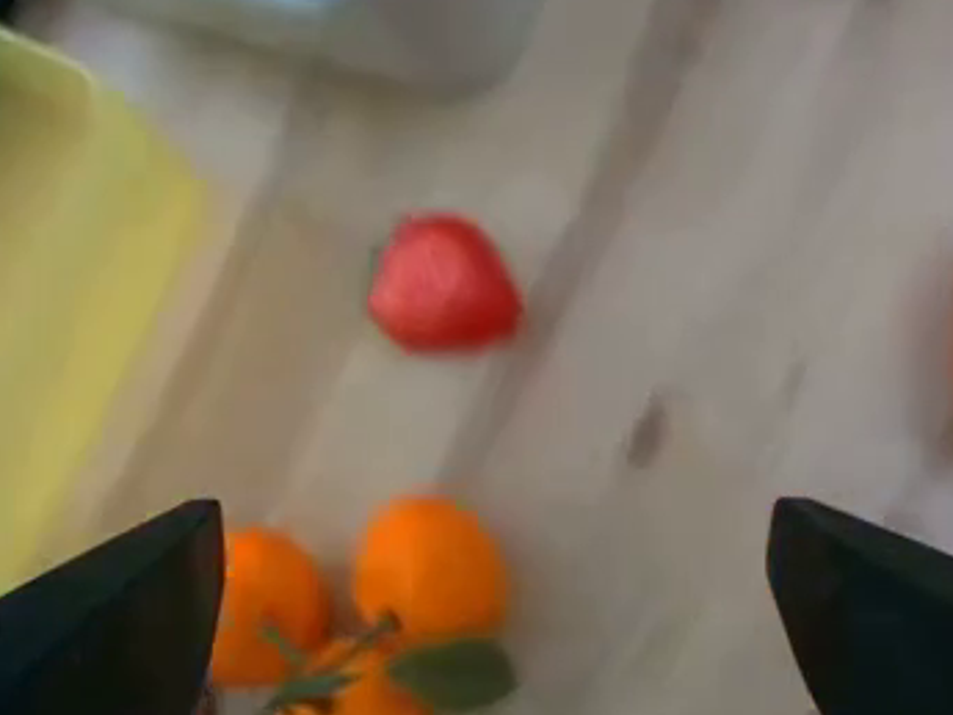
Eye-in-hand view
What's the distance from the claw tips to the strawberry at pixel (440, 285)? Answer in cm. Answer in a sentence. Distance is 14.7 centimeters.
What left/right and up/down correction puts the leaf at pixel (457, 674) dead ahead of the jaws? Answer in cm. Answer in a sentence. Correction is 0.1 centimeters left and 9.3 centimeters down.
How far forward until the jaws are level with the leaf at pixel (457, 674)? Answer in cm. Tell me briefly. The leaf at pixel (457, 674): 9.0 centimeters.
